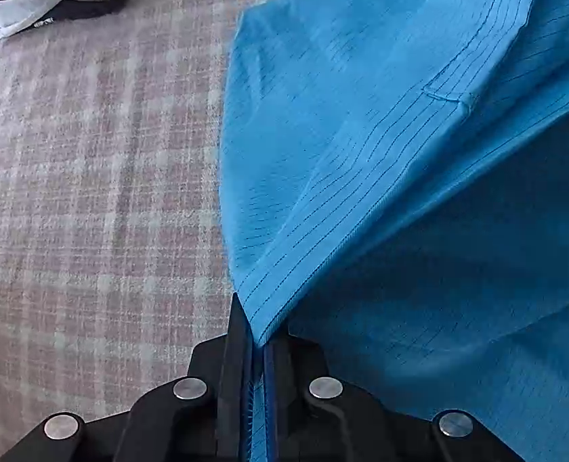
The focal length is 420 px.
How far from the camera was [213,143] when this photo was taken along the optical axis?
29.6cm

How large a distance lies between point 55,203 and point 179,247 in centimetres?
12.1

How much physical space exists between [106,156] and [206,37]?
0.13 meters

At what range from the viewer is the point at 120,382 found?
0.888 feet

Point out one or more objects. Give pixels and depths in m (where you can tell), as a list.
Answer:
- checked mat (103,157): 0.307 m
- blue garment (435,143)

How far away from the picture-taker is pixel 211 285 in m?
0.28

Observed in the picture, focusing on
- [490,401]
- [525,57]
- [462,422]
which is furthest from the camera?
[490,401]

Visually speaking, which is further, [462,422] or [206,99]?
[206,99]

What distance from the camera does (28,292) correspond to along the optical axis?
29.5 centimetres

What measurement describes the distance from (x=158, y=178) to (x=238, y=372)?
237mm

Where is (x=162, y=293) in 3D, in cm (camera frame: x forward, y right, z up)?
(27.9, -8.4, -4.5)

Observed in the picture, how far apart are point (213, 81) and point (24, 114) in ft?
0.64

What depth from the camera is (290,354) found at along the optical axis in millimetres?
93

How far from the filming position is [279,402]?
7.9 cm

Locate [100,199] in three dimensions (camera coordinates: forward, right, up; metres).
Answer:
(0.300, -0.142, 0.023)

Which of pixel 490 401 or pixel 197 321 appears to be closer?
pixel 490 401

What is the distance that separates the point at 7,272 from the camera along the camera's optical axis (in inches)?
11.82

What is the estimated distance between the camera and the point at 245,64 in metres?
0.25
